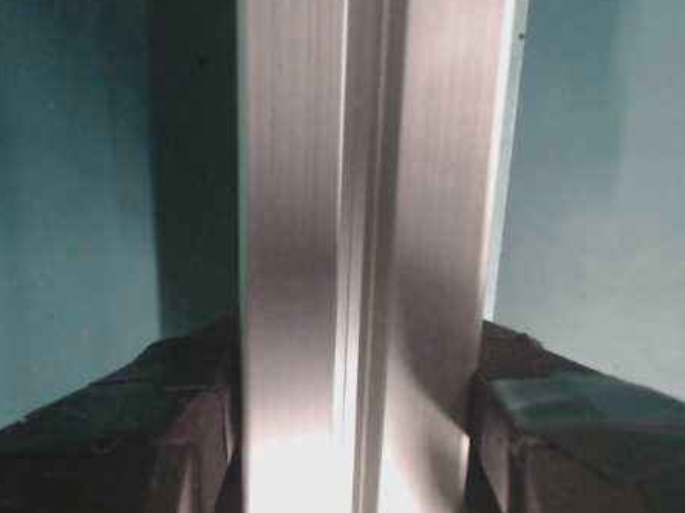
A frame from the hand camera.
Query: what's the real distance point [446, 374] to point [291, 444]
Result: 2 cm
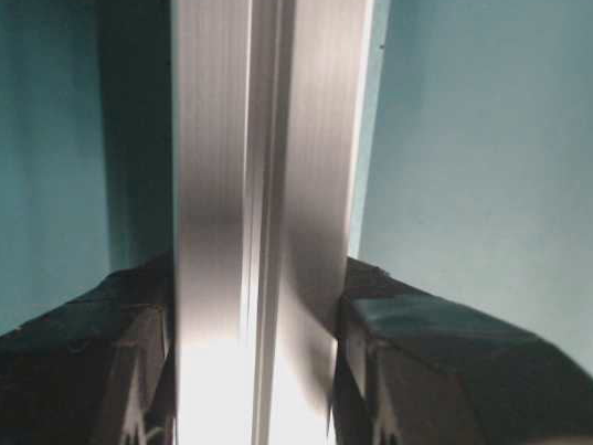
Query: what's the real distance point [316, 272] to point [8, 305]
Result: 13 cm
